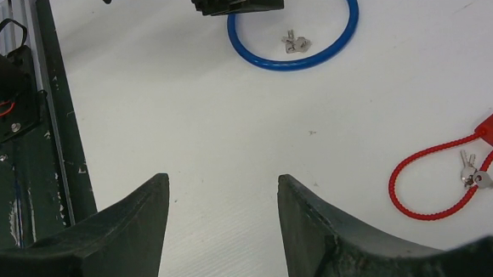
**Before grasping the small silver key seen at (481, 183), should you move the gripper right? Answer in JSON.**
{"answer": true}

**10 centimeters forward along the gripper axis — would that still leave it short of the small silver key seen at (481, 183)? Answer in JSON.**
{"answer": false}

